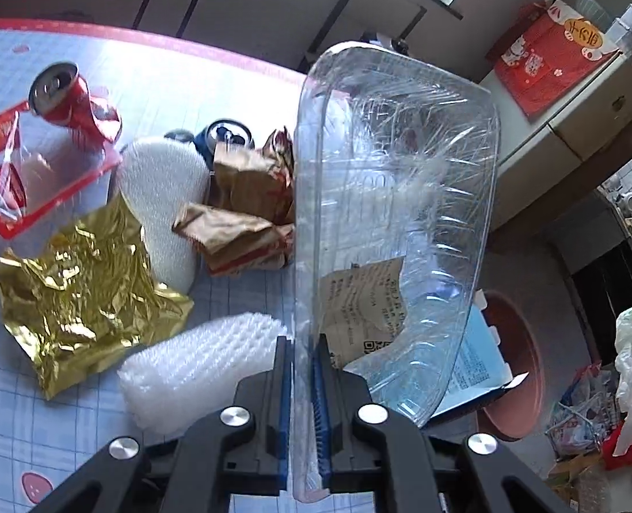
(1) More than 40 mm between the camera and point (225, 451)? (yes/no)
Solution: Yes.
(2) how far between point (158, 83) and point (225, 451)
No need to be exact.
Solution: 460 mm.
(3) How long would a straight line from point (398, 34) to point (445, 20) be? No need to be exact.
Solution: 246 mm.
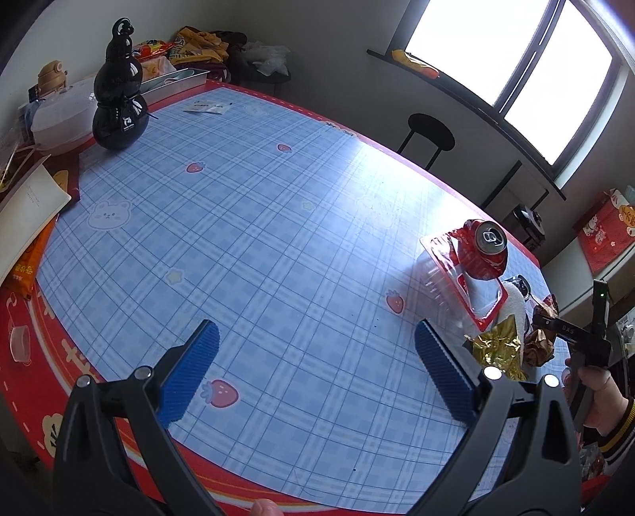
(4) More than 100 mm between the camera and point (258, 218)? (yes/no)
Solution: Yes.
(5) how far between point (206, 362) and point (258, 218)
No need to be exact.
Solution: 215 mm.
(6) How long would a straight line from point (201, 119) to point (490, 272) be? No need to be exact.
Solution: 579 mm.
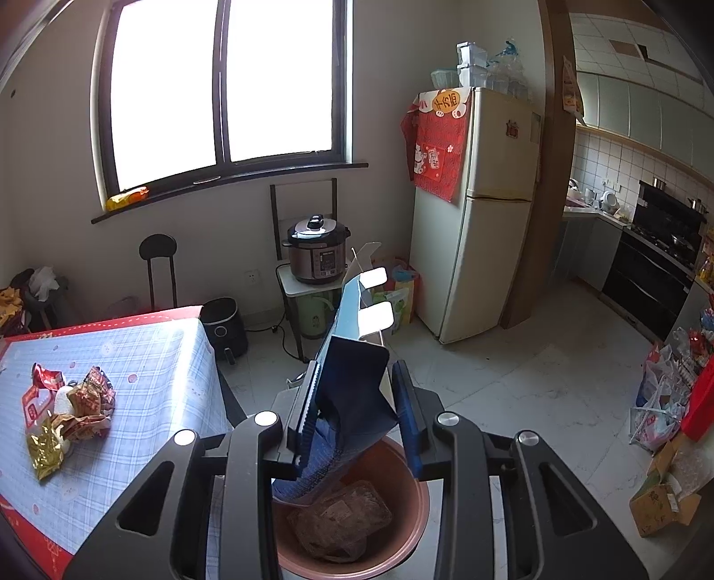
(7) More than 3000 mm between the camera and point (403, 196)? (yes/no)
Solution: No.
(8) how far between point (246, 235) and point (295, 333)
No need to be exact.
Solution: 588 mm.
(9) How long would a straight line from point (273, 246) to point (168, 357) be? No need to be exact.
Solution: 1098 mm.
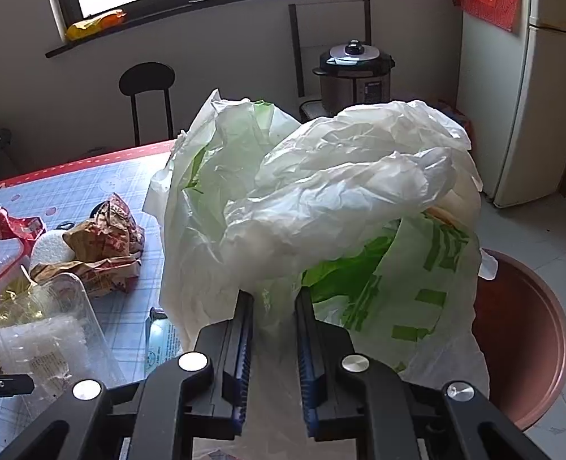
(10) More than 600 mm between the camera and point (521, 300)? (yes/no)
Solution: No.
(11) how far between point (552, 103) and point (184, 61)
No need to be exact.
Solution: 1553 mm.
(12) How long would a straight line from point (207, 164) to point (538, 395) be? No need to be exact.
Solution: 426 mm.
